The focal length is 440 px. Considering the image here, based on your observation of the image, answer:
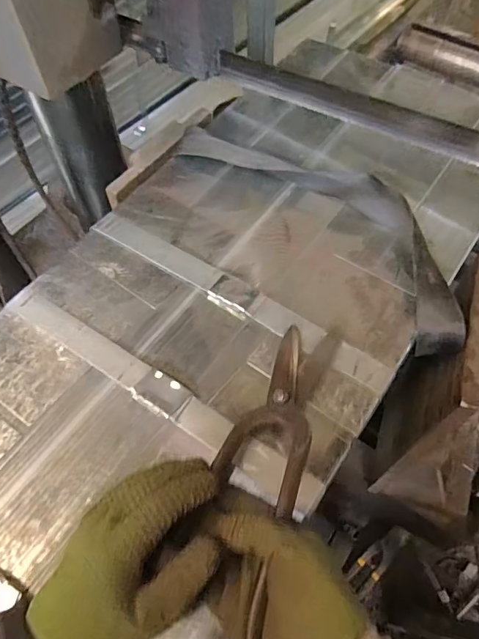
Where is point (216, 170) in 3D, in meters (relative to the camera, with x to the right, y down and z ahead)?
(-0.031, -0.196, 0.616)

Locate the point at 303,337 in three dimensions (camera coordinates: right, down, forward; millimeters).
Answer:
(67, 20, 466)

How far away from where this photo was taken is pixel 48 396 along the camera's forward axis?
445mm

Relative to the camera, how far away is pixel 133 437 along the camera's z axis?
0.42 metres

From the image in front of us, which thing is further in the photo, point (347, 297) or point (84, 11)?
point (84, 11)

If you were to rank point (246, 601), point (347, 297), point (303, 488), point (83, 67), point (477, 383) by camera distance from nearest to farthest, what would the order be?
point (246, 601)
point (303, 488)
point (477, 383)
point (347, 297)
point (83, 67)

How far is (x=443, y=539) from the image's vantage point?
72.9 cm

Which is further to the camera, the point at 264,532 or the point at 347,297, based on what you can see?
the point at 347,297

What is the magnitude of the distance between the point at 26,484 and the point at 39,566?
7.4cm

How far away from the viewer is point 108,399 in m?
0.44

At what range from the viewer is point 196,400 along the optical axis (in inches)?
16.99

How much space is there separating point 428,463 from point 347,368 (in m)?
0.25

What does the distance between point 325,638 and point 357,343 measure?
0.28m

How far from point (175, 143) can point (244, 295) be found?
0.889ft

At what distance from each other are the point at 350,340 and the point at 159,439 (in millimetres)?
222

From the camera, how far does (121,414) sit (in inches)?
16.90

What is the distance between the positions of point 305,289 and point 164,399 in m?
0.20

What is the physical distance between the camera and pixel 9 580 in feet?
1.15

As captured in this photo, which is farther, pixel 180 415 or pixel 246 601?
pixel 180 415

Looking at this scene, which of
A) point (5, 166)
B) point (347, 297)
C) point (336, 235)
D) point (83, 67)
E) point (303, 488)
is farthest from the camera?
point (5, 166)

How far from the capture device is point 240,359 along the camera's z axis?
46.1 centimetres

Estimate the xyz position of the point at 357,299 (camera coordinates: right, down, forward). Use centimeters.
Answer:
(13.1, -2.0, 49.7)

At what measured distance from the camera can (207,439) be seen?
1.344ft
